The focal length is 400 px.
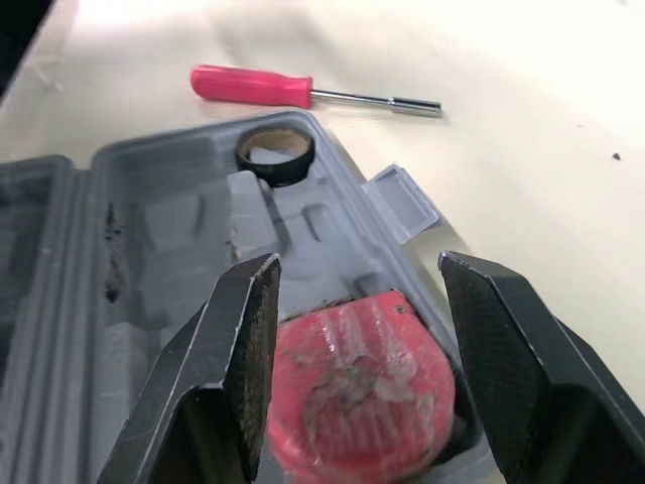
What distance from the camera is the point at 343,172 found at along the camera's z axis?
0.638ft

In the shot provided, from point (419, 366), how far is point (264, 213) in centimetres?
9.5

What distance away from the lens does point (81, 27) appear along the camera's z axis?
38.6 centimetres

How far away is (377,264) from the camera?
0.517 feet

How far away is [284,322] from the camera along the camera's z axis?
0.145 meters

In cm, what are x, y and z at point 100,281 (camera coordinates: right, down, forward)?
(-8.6, 1.6, 15.3)

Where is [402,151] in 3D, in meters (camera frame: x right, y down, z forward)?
(0.046, -0.050, 0.223)

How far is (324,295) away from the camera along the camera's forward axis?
152 millimetres

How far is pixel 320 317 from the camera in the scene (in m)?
0.138

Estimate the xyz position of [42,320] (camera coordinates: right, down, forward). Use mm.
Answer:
(-102, 29, 143)

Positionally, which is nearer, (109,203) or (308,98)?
(109,203)

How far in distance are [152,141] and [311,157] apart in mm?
85

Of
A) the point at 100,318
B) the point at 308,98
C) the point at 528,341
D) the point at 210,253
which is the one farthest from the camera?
the point at 308,98

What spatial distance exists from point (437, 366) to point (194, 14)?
40.4 cm

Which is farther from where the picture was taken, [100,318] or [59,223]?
[59,223]

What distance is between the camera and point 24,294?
0.154m

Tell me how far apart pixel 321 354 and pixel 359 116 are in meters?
0.168

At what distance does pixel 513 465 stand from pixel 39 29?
494mm

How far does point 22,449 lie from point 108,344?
0.036m

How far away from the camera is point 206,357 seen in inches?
2.39

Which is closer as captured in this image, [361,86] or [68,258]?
[68,258]

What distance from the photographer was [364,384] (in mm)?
122

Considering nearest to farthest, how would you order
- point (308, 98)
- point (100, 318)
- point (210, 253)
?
point (100, 318)
point (210, 253)
point (308, 98)
